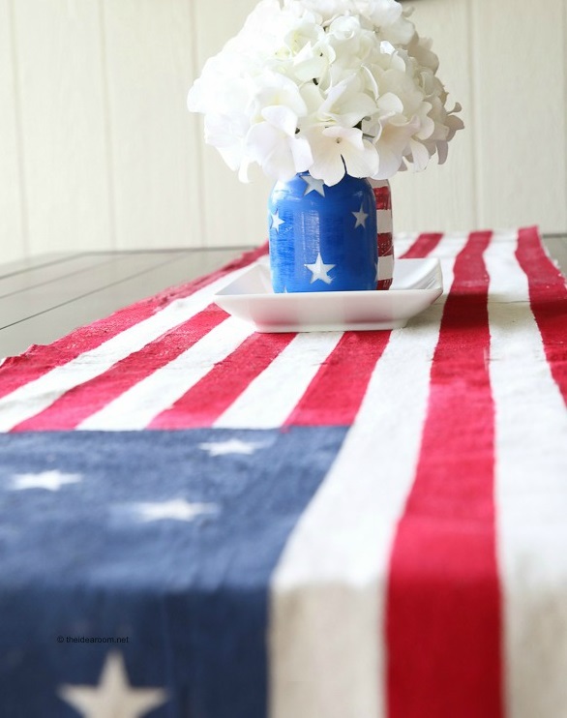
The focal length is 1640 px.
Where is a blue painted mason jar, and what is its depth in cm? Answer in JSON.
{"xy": [322, 235], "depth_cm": 130.4}
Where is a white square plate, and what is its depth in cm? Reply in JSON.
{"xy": [333, 303], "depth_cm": 125.6}
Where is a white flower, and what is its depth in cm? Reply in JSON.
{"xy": [341, 154], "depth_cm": 126.2}
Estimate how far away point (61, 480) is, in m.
0.896
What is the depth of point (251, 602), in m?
0.777
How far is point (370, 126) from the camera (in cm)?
125.7
